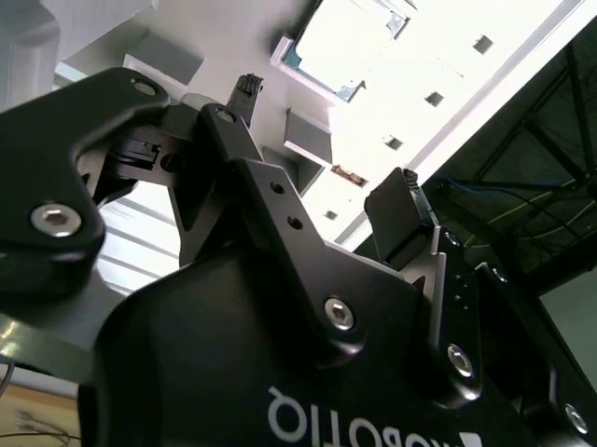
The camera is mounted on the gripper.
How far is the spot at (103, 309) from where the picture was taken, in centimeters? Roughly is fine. 6 cm, roughly.
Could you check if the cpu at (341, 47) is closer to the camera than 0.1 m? Nope.
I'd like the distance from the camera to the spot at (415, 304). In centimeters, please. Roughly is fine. Estimated at 9 cm.
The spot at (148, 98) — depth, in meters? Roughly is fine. I'd say 0.10 m.
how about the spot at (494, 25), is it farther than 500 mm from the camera Nope.
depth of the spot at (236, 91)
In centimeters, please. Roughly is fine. Roughly 14 cm from the viewpoint.
